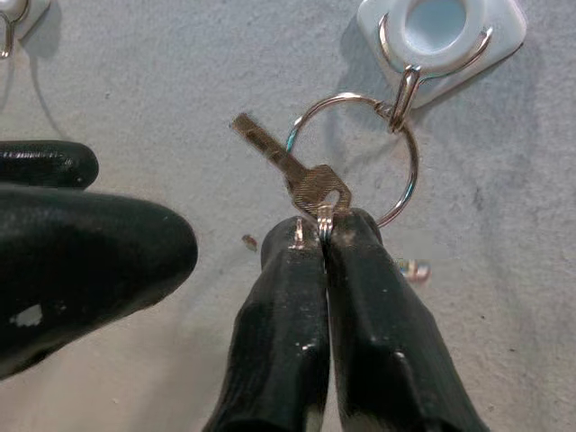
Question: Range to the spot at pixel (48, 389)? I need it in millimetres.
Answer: 286 millimetres

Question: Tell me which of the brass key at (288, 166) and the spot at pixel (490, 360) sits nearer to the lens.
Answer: the brass key at (288, 166)

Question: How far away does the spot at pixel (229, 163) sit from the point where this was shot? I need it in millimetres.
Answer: 167 millimetres

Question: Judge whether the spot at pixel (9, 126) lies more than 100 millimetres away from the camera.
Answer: yes

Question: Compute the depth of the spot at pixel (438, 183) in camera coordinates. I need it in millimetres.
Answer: 130 millimetres

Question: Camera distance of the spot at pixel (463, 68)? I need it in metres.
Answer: 0.115 metres

